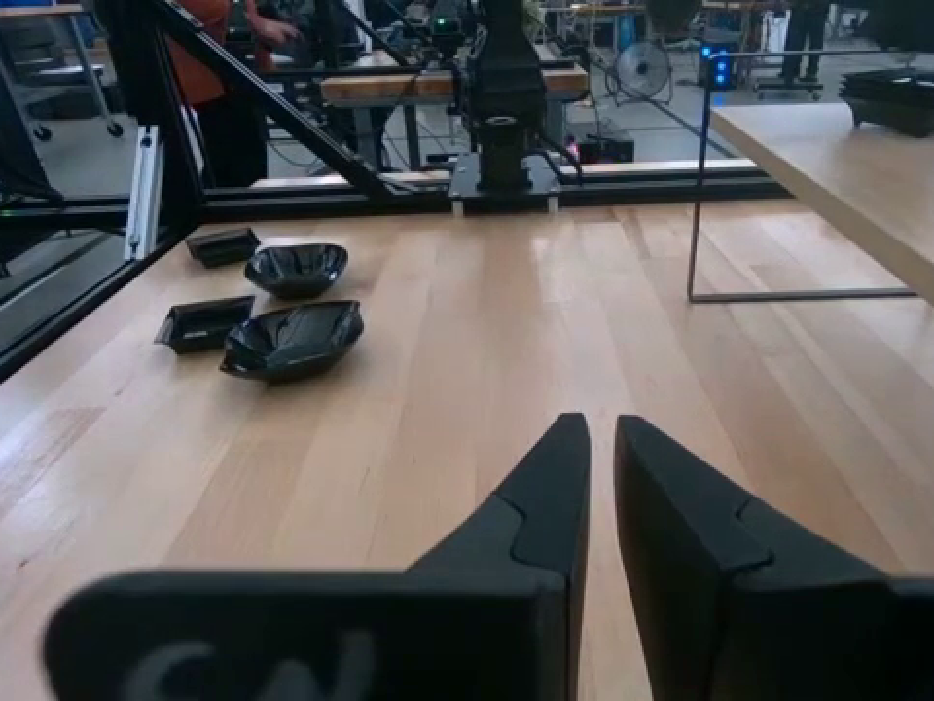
Q: how far ahead of the gripper tips is the glossy black teardrop-shaped mini dish at (290, 343) along its axis
Give it in centimeters. Reply in plain English.
A: Along where the gripper points, the separation between its tips and the glossy black teardrop-shaped mini dish at (290, 343) is 31.5 centimeters.
Q: Looking at the image, how far left or right of the fingertips is the glossy black teardrop-shaped mini dish at (290, 343) (centimeters)? Reply in plain English.
A: The arm's lateral step to align the jaws with the glossy black teardrop-shaped mini dish at (290, 343) is 18.4 centimeters to the left.
